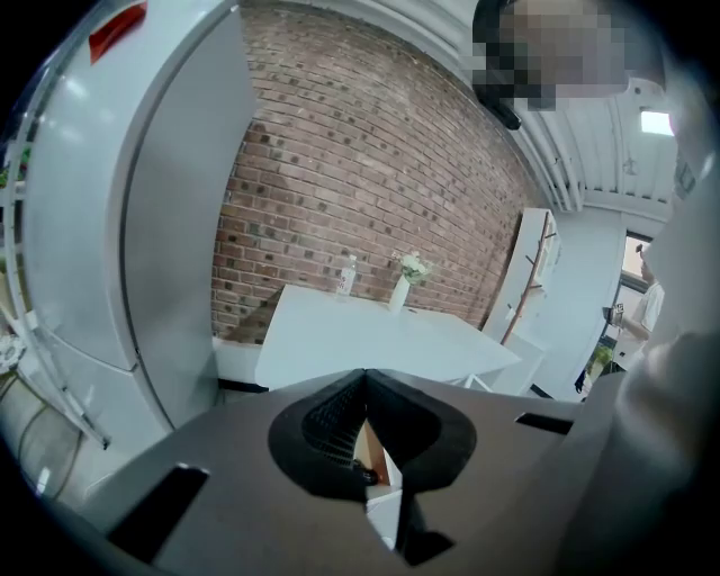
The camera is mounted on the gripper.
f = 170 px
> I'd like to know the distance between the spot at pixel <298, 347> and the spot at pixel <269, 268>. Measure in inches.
~19.4 inches
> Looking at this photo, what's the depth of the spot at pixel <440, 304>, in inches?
~46.1 inches
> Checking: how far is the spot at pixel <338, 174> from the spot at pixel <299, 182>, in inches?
~7.0 inches
